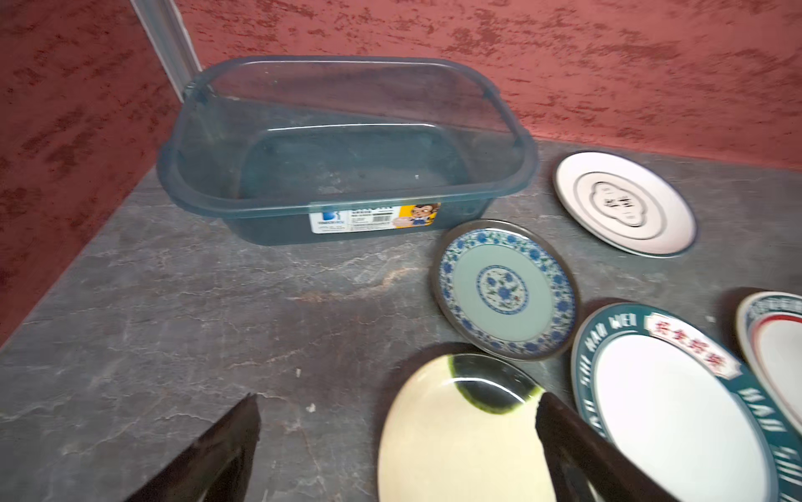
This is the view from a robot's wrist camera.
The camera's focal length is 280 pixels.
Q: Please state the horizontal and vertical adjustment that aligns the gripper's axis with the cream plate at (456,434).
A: 0.047m to the right / 0.130m down
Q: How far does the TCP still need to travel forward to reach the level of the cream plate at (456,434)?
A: 0.074m
